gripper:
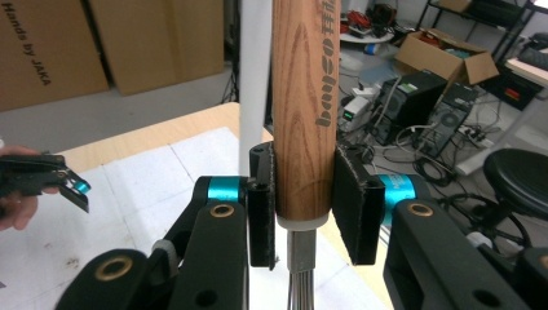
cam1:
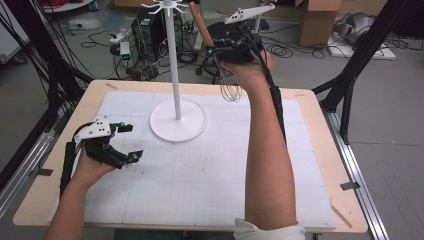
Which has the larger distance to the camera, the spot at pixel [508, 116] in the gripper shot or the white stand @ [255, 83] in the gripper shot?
Probably the spot at pixel [508, 116] in the gripper shot.
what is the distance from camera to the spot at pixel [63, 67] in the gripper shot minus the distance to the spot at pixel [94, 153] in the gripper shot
It's 3.1 feet deeper.
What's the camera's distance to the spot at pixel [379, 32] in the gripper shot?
It's roughly 8.7 feet from the lens.
